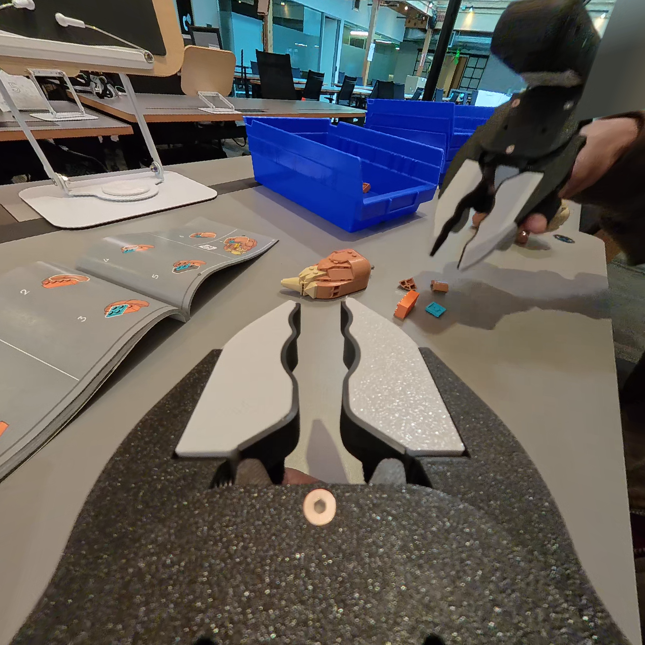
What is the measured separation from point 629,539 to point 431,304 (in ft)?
0.673

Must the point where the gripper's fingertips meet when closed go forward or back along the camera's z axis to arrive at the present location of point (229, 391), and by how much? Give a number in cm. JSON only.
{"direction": "back", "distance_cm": 6.6}

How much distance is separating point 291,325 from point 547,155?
10.22 inches

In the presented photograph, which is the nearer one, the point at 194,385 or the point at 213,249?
the point at 194,385

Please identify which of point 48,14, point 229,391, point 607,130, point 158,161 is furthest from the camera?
point 158,161

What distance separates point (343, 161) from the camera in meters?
0.351

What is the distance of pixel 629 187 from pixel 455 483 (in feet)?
1.158

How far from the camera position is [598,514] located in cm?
16.2

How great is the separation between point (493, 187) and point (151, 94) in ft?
8.088

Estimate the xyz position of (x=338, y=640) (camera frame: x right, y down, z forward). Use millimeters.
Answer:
(2, 43, 36)

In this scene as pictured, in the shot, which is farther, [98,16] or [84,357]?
[98,16]

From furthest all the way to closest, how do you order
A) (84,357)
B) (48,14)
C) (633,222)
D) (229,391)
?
(48,14) > (633,222) > (84,357) > (229,391)

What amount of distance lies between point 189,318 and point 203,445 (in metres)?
0.201

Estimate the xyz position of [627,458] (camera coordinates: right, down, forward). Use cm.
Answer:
(22.2, 10.0, 19.8)

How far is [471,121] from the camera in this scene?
717 mm

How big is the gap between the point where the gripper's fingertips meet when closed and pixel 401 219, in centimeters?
39.9

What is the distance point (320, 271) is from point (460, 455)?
23.4 centimetres

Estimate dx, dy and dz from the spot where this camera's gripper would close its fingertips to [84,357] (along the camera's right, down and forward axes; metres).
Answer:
(-0.159, 0.033, 0.037)

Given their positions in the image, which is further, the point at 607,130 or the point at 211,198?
the point at 211,198

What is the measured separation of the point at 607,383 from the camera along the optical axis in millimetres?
241

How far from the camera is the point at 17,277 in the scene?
21.2cm

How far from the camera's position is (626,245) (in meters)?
0.306

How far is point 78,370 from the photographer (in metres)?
0.177

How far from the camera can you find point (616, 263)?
2.441m

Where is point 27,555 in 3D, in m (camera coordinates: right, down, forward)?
(-0.134, 0.106, 0.122)

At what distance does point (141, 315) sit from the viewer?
0.203 m

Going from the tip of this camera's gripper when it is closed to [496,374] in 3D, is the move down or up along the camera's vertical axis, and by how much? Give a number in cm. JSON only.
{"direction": "down", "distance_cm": 5.4}
